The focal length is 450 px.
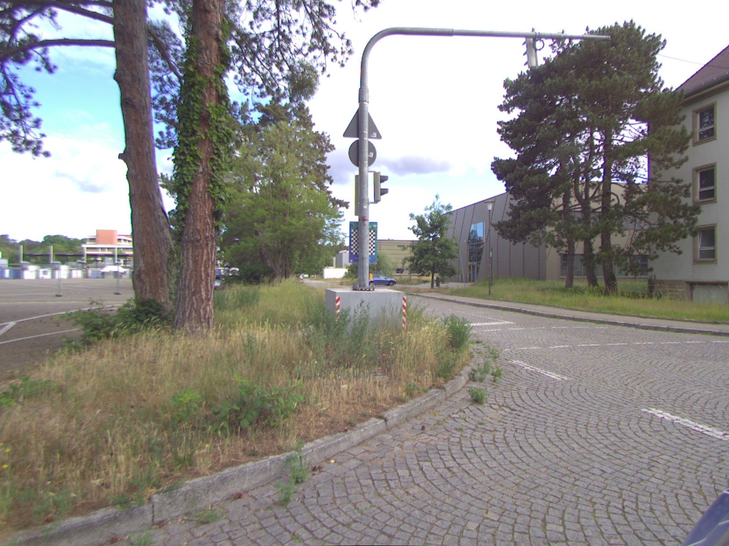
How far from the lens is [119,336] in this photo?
7.92 metres

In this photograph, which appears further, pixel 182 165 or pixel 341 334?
pixel 182 165

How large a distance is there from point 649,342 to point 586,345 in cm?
143

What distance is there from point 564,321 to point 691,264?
64.4 feet

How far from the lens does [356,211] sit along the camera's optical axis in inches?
379

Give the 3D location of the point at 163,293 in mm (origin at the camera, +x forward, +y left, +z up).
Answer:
(8960, 3926, -380)

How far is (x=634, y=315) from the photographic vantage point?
1540 cm

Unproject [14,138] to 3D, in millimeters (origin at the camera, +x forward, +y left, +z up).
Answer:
(12214, 9319, 3462)

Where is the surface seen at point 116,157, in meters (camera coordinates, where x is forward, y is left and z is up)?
(8.95, 4.84, 2.18)

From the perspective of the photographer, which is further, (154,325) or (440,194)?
(440,194)

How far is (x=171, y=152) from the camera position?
314 inches

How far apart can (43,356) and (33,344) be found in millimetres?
1388

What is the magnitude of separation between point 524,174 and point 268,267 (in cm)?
2312

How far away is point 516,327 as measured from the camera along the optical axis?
1217cm

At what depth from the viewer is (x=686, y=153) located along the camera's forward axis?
90.8 feet

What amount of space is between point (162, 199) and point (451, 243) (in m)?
29.4

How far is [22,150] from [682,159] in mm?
28668

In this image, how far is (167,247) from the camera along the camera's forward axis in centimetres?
896

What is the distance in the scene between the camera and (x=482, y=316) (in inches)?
605

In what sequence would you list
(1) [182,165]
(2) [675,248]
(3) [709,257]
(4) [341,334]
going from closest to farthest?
(4) [341,334]
(1) [182,165]
(2) [675,248]
(3) [709,257]

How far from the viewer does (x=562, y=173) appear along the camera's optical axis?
25.7 metres

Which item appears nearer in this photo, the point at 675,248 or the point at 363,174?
the point at 363,174

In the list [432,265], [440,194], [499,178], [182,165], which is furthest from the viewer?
[440,194]
